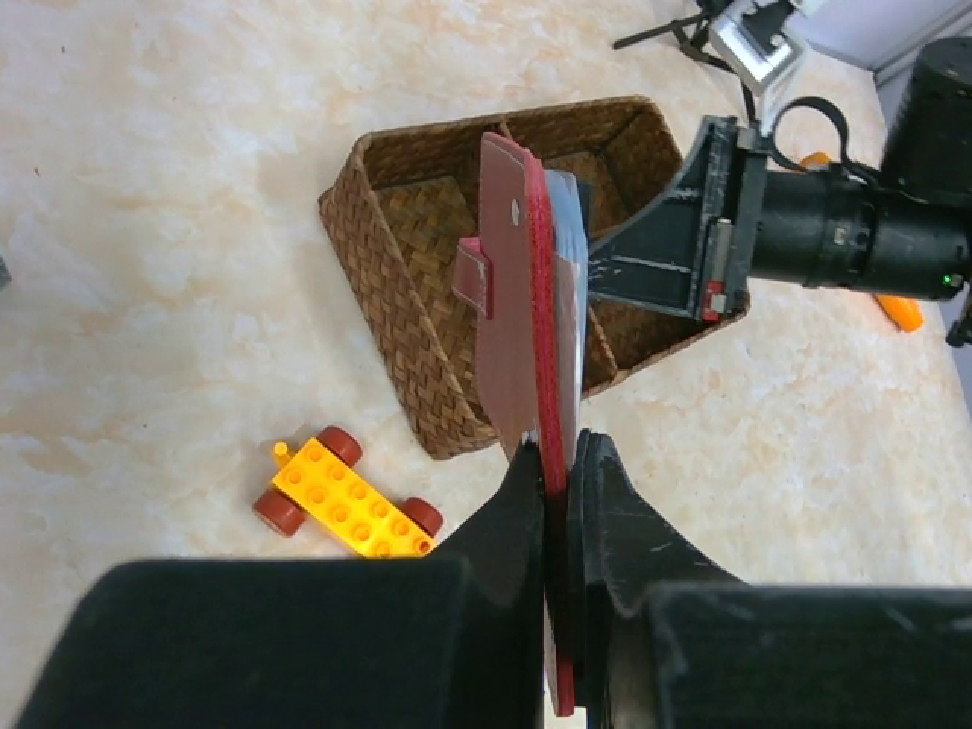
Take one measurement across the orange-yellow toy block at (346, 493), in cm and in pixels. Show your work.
Physical size: about 9.5 cm
Endpoints: (280, 471), (439, 525)
Size in the image = sqrt((439 - 280)^2 + (525 - 471)^2) = 168 px
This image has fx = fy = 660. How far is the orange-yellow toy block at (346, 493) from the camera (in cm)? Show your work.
Distance = focal length * physical size / size in the image = 660 * 9.5 / 168 = 37.3 cm
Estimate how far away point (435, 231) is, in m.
0.466
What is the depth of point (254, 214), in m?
0.404
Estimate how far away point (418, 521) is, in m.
0.384
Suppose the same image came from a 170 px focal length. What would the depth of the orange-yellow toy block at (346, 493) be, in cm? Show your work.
Distance = focal length * physical size / size in the image = 170 * 9.5 / 168 = 9.6 cm
